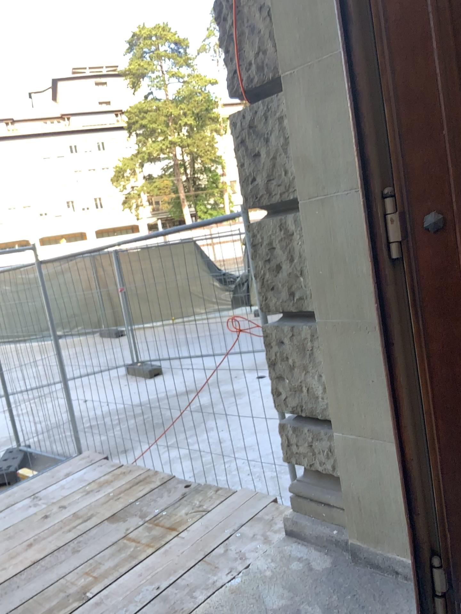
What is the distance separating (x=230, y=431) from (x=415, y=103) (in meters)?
3.93

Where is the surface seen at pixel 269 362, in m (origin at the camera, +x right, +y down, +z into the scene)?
(0.20, 0.31, 2.56)

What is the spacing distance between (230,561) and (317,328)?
1.23 metres

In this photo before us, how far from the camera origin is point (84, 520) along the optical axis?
10.4ft

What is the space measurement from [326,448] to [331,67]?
165 centimetres

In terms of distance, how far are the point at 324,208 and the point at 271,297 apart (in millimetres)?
556

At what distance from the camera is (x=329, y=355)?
2.24m

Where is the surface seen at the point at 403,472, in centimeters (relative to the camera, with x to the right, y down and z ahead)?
(68, 68, 201)

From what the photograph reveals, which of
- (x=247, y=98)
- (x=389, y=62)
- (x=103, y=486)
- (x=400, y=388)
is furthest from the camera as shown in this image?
(x=103, y=486)

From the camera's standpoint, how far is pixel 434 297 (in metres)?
1.65

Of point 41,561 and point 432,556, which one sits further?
point 41,561

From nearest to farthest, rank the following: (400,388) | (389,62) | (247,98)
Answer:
1. (389,62)
2. (400,388)
3. (247,98)

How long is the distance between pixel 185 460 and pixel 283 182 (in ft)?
10.1

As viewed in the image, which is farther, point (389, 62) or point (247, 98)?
point (247, 98)

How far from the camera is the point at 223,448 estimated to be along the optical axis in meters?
4.64

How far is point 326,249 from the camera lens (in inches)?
83.3

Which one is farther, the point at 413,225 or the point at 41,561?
the point at 41,561

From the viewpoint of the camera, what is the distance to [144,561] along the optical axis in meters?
2.62

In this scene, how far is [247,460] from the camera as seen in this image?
429 cm

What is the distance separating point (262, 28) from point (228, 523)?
98.2 inches

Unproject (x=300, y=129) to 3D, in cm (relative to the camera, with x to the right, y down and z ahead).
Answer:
(29, -70, 211)

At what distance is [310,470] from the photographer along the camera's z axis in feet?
8.28

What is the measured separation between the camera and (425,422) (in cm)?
177
